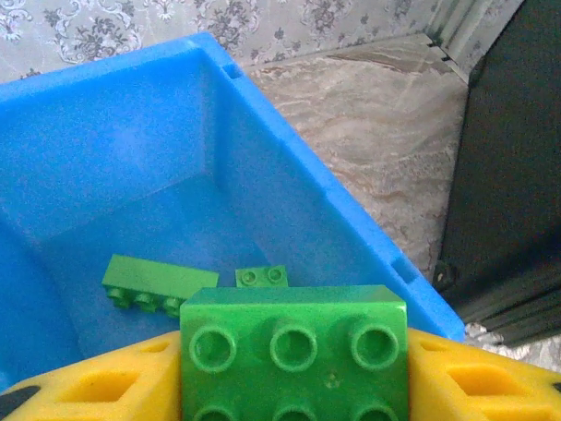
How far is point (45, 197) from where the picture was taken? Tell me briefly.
About 21.5cm from the camera.
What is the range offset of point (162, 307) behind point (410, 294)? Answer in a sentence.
I'd say 7.7cm.
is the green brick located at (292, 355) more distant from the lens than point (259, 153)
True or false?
false
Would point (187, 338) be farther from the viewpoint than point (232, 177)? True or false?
false
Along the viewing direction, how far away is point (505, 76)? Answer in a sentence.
The camera is 29.5cm from point (505, 76).
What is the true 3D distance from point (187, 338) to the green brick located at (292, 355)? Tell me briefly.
Somewhere around 2.1cm.
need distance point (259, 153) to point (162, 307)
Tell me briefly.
~11.0cm
